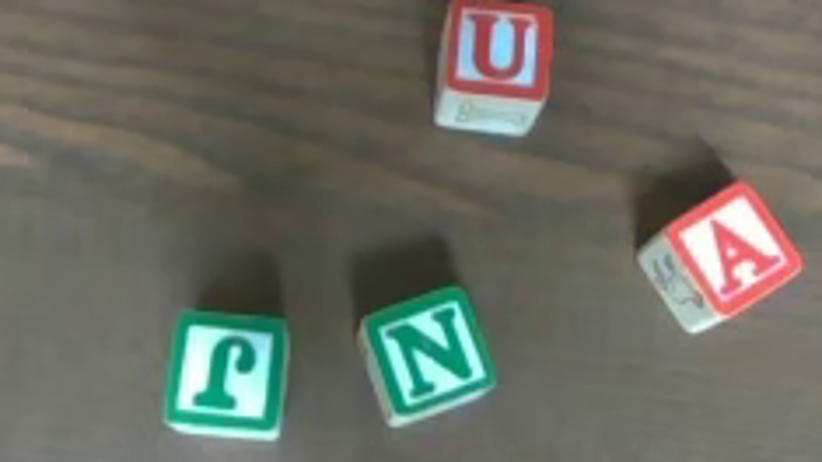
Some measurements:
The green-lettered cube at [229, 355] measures 3 centimetres across.
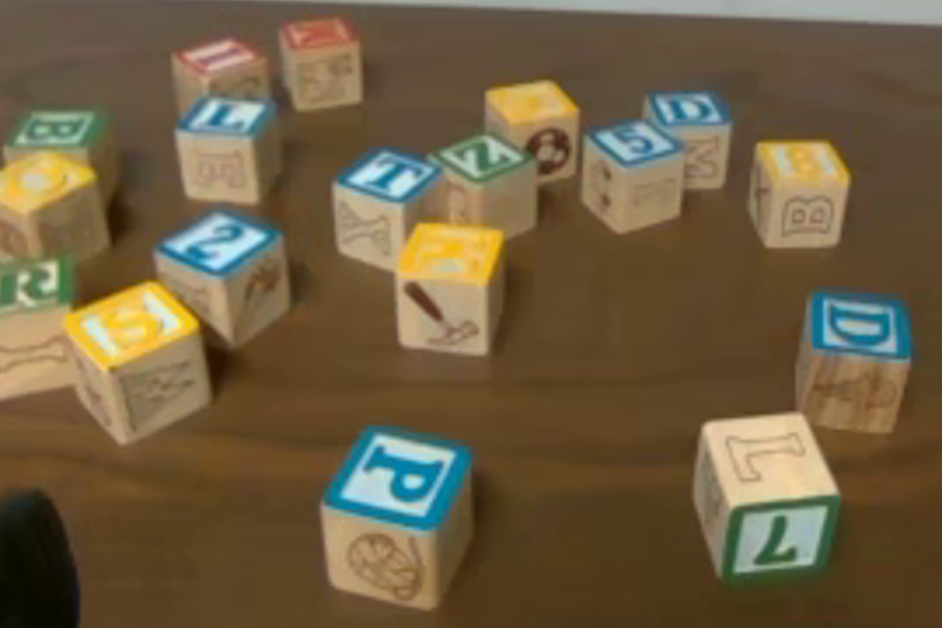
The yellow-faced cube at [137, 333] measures 4 centimetres across.
